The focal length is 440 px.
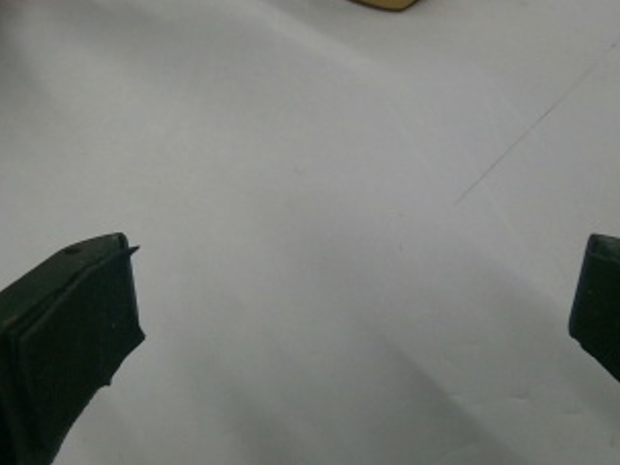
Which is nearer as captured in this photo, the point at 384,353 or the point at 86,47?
the point at 384,353

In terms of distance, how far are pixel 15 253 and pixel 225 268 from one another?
0.238ft

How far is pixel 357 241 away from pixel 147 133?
0.10 metres

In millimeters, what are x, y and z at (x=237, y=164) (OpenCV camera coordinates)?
(-28, -26, 172)

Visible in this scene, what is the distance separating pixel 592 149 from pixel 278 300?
13.7cm

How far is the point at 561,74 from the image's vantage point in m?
0.20

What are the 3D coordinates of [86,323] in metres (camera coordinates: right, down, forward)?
(-0.036, 0.015, 0.071)

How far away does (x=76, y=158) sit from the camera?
0.17 meters

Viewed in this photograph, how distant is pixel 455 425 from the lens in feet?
0.38

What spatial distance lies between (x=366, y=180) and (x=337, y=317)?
0.06 meters

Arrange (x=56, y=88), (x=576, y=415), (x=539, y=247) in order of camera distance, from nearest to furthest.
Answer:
(x=576, y=415) < (x=539, y=247) < (x=56, y=88)

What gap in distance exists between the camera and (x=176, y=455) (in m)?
0.12

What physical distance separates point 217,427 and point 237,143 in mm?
106

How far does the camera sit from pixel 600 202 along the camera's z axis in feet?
0.52

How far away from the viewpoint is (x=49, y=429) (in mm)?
63

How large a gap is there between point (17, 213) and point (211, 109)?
8.4cm

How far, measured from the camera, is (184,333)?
0.439 feet

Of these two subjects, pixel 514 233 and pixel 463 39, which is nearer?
pixel 514 233

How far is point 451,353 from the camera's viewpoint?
0.13 metres

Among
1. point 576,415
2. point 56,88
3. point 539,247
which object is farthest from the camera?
point 56,88

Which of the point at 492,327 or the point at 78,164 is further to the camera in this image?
the point at 78,164

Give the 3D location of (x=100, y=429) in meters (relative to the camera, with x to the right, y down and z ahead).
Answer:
(-0.056, 0.053, 0.119)

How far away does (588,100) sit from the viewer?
0.19 meters
